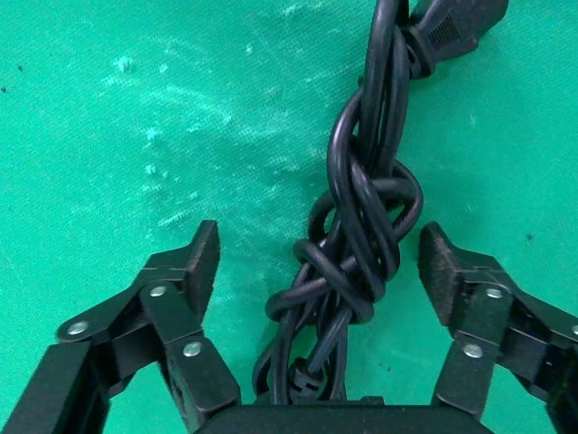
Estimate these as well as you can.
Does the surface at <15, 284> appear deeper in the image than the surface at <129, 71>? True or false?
True
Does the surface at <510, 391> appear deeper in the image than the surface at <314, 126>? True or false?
True
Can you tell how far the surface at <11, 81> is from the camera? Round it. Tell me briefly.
Its depth is about 0.15 m.
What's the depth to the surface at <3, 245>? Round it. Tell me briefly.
0.17 m, roughly.
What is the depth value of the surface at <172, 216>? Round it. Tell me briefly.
Roughly 0.16 m from the viewpoint.
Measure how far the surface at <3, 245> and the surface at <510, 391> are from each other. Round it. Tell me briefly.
Roughly 0.23 m.
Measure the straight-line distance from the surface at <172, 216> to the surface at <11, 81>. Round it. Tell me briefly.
Straight line: 0.08 m.
